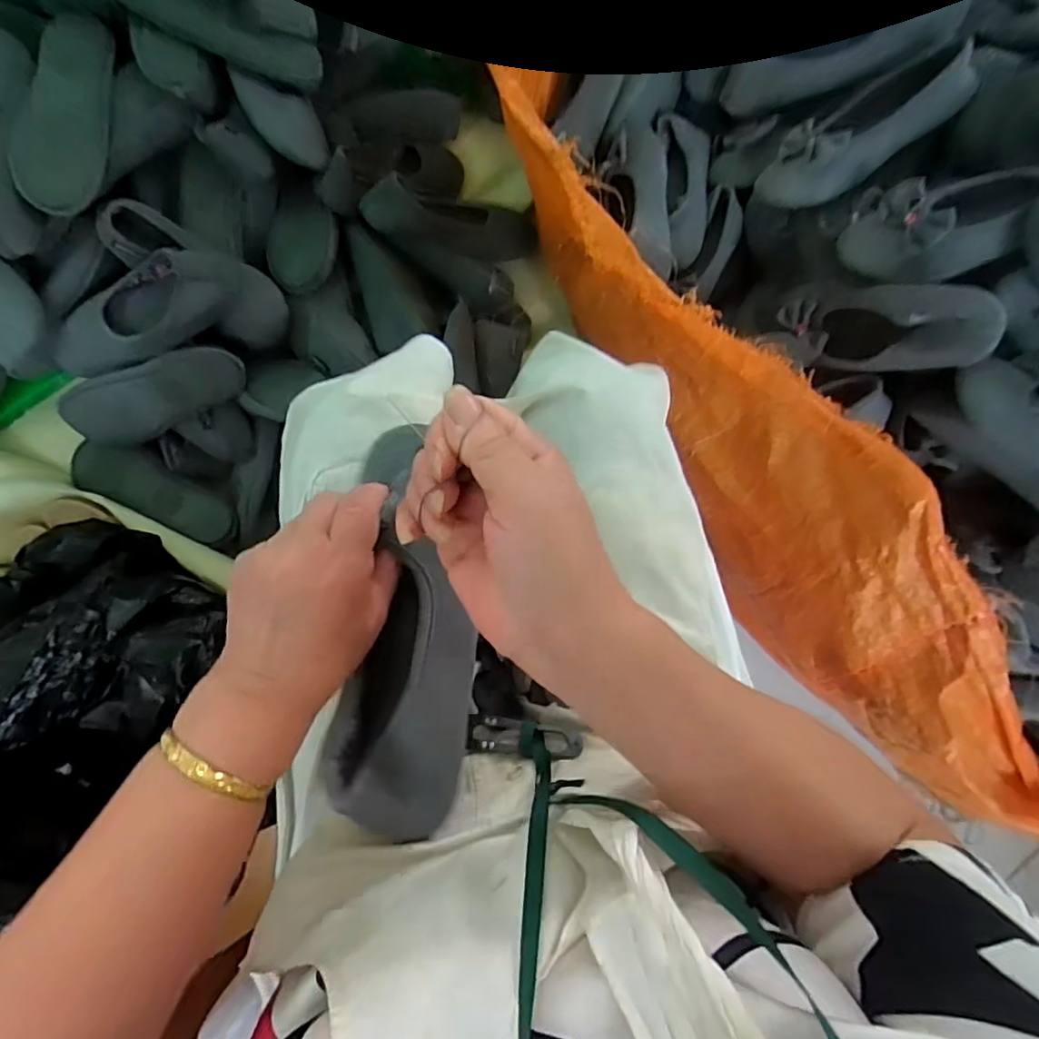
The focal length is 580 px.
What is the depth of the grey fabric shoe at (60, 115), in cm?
66.5
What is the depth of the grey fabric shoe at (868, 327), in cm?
60.4
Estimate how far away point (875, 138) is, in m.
0.608
